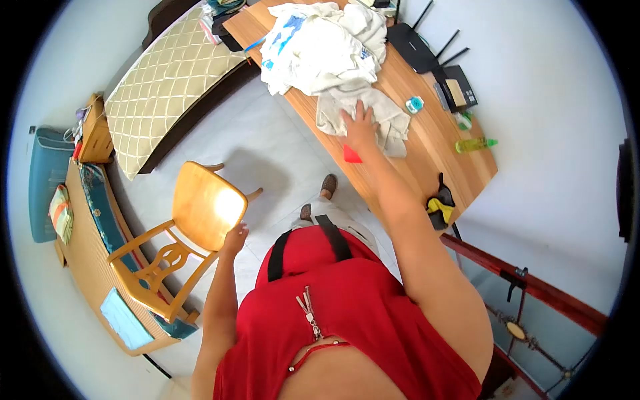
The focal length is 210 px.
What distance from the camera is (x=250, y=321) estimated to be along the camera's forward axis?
245mm

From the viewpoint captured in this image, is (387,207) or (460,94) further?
(460,94)

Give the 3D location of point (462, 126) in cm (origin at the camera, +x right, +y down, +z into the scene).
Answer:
(53.8, -23.9, 61.4)

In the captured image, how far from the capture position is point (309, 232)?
461mm

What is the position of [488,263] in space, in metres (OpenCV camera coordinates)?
(0.776, 0.345, 0.662)

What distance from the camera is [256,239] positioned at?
1393 mm

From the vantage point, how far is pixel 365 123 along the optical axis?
55.1cm

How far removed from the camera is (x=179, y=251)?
32.96 inches

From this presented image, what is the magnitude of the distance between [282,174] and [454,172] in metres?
1.030

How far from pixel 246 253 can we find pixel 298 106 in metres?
1.137

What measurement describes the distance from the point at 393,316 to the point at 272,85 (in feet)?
2.187

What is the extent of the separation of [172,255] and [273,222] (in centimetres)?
76.2

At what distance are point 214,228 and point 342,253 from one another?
0.842 meters

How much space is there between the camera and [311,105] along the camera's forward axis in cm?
61.0

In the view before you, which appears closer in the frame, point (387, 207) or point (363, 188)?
point (387, 207)

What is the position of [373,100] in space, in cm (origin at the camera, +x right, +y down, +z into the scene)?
(16.3, -27.3, 57.6)

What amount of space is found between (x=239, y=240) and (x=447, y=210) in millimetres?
720

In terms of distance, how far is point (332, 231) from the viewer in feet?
1.393

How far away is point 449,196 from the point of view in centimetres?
63.1

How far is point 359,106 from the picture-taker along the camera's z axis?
56.9cm
